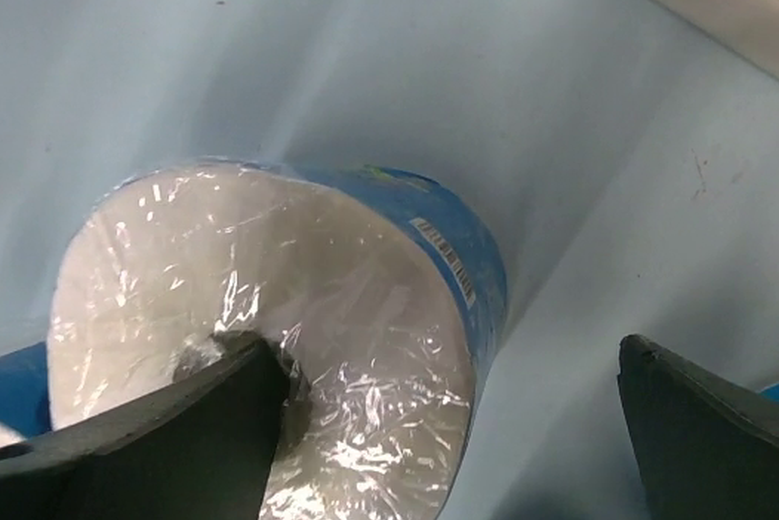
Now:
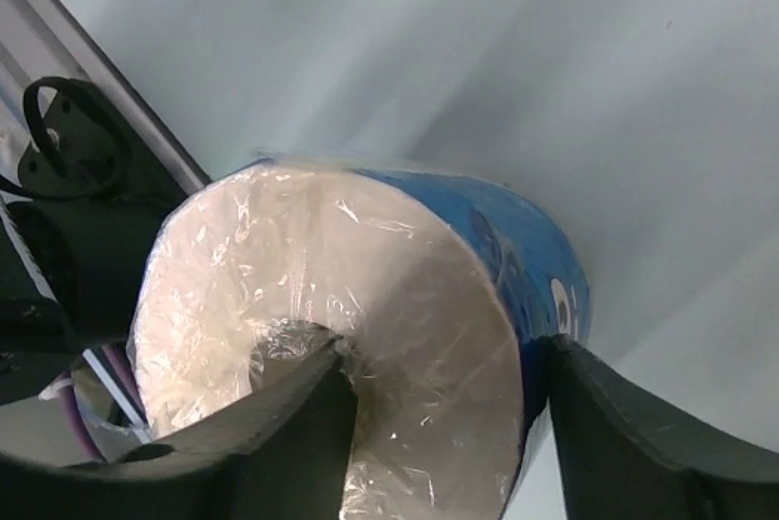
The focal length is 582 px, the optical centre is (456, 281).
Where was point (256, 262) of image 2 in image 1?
moved
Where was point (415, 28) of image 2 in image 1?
[59, 182]
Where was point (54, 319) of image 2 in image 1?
moved
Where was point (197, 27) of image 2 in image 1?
out of view
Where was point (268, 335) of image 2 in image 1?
moved
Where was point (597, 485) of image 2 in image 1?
on the gripper
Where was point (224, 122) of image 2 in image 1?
out of view
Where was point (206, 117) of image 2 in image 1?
out of view
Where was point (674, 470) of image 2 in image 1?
on the gripper
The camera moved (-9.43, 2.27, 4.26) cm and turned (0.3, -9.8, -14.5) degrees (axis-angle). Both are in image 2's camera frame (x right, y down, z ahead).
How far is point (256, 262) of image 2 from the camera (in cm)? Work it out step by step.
Match in image 1: it moved, so can't triangulate
Depth by eye ≈ 14.0 cm
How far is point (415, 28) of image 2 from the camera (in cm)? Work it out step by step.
Match in image 1: (59, 182)
Lens distortion: small
Without the rotation = (59, 182) rotated by (-0.3, 9.8, 14.5) degrees = (223, 118)
Disparity in x = 223 − 415 = -192 px
Pixels from centre = 223 − 456 = -233 px
Depth = (focal length × move right − pixels from centre × move ahead) / disparity = (582 × (-9.43) − (-233) × 4.26) / (-192) = (-5488.26 − (-992.58)) / (-192) = -4495.68 / (-192) = 23.4 cm
